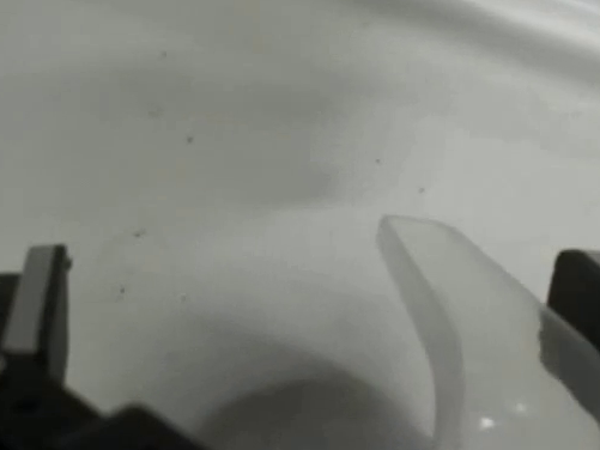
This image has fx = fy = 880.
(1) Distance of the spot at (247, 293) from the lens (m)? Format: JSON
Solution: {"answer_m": 0.222}
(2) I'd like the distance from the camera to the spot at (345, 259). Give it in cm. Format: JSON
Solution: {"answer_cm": 22.6}
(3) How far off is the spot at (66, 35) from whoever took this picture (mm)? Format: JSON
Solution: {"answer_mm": 197}
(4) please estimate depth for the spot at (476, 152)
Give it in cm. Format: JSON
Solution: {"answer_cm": 22.8}
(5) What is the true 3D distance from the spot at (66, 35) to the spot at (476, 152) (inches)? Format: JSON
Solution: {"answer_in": 4.1}
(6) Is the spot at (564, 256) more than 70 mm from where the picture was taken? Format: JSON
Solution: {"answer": true}
